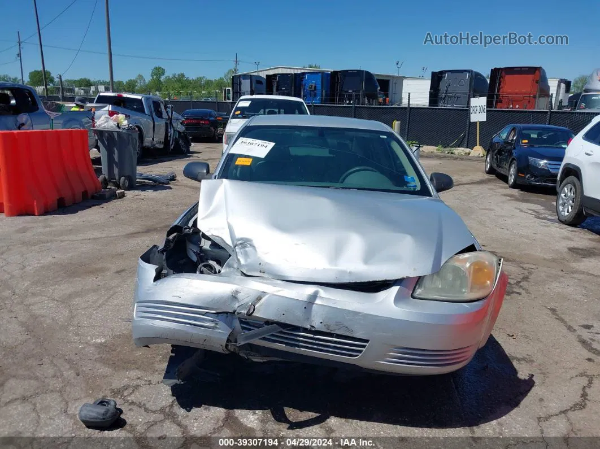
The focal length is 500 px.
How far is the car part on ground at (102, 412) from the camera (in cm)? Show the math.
Endpoints: (77, 413), (121, 413)
Actual size ~ 23.5 cm
Size in the image = 121 - 77 = 44 px
Distance from the camera = focal length * actual size / size in the image = 500 * 23.5 / 44 = 267.0 cm
